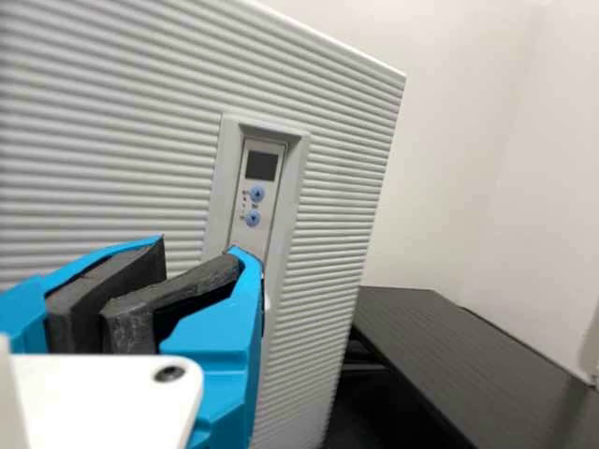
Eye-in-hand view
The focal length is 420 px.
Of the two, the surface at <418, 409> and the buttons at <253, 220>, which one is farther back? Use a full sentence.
Out of the surface at <418, 409> and the buttons at <253, 220>, the one further from the camera is the surface at <418, 409>.
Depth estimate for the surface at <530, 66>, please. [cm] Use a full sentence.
Measured from the camera, the surface at <530, 66> is 92.1 centimeters away.
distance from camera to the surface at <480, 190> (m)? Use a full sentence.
Looking through the camera, the surface at <480, 190> is about 0.945 meters away.
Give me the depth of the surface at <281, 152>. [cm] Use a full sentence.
The estimated depth of the surface at <281, 152> from the camera is 31.1 centimeters.
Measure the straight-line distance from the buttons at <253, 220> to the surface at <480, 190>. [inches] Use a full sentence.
Taking depth into account, the buttons at <253, 220> and the surface at <480, 190> are 30.7 inches apart.
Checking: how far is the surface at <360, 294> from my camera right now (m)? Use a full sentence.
The camera sees the surface at <360, 294> at a depth of 0.625 meters.
